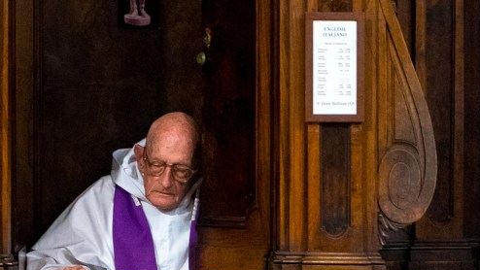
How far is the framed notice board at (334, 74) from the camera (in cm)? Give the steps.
Opposite edges: (335, 12), (334, 122)
Actual span ~ 38.7 cm
Apparent span = sqrt((335 - 334)**2 + (122 - 12)**2) = 110 px
Focal length ~ 2720 px
Depth = focal length * actual span / apparent span = 2720 * 38.7 / 110 = 956.9 cm
